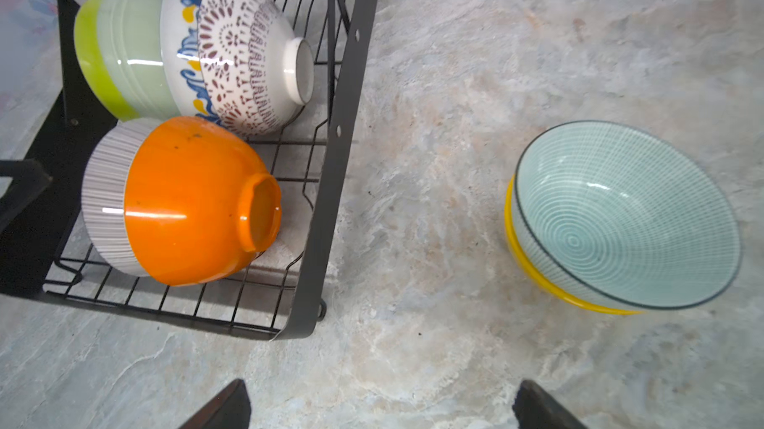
Q: Is the orange bowl @ (x=197, y=201) lost if only the left half of the frame is kept?
A: no
Q: Is the pale teal bowl @ (x=623, y=215)'s pixel x-coordinate less than half the image width?
A: no
